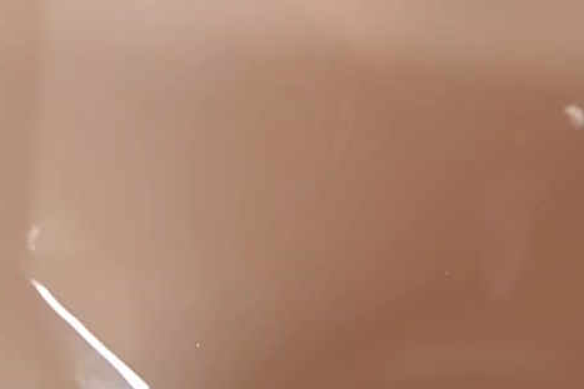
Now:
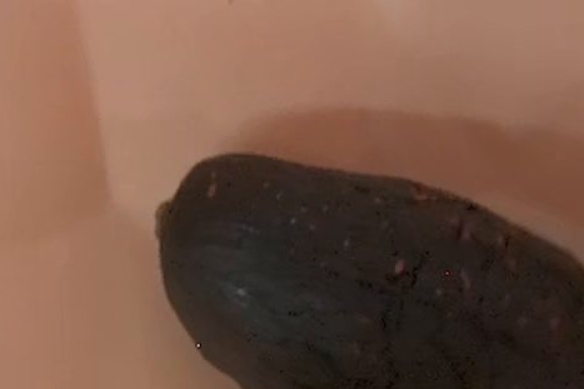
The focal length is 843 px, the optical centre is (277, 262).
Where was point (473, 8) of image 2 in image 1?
[179, 280]
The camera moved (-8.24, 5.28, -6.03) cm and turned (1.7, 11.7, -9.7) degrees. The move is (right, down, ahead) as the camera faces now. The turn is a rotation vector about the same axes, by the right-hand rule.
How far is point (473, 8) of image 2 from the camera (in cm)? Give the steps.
Match in image 1: (179, 280)
Lens distortion: small, but non-square pixels can throw off triangulation
Depth ~ 18.1 cm
